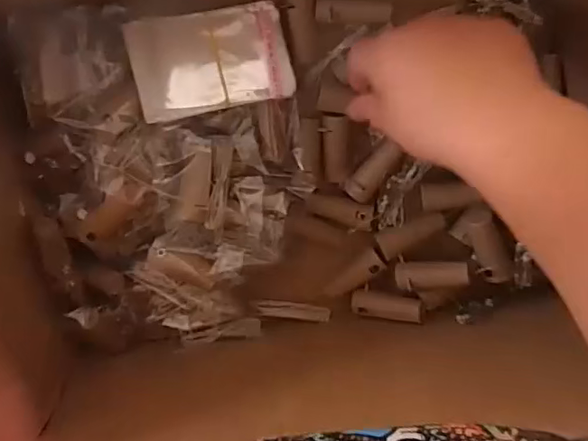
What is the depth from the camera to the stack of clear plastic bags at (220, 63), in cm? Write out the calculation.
Opposite edges: (132, 76), (287, 46)
Actual size across the view ≈ 10.3 cm
Size in pixels = √((287 − 132)² + (76 − 46)²) = 158 px
Focal length ≈ 530 px
Depth = focal length × actual size ÷ size in pixels = 530 × 10.3 ÷ 158 = 34.6 cm
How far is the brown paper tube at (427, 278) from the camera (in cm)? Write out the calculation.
Opposite edges: (394, 277), (470, 276)
Actual size across the view ≈ 5.5 cm
Size in pixels = √((470 − 394)² + (277 − 276)²) = 76 px
Depth = focal length × actual size ÷ size in pixels = 530 × 5.5 ÷ 76 = 38.4 cm
